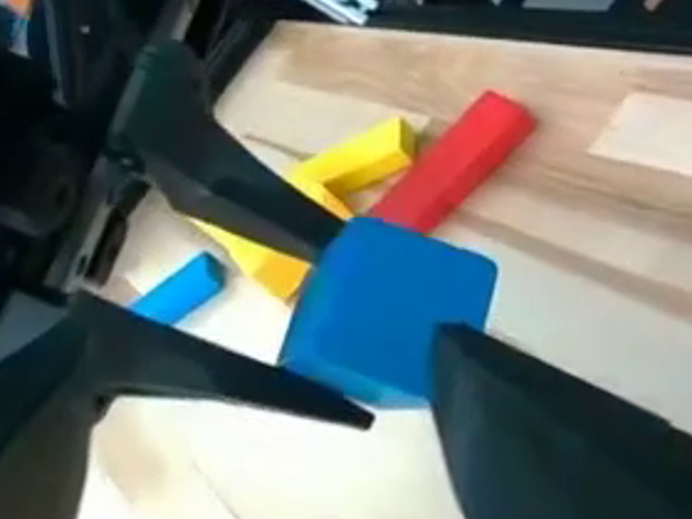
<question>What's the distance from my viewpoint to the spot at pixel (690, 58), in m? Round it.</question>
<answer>0.36 m</answer>
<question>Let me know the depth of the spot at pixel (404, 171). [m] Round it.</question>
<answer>0.43 m</answer>
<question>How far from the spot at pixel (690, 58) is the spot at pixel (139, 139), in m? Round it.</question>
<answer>0.26 m</answer>
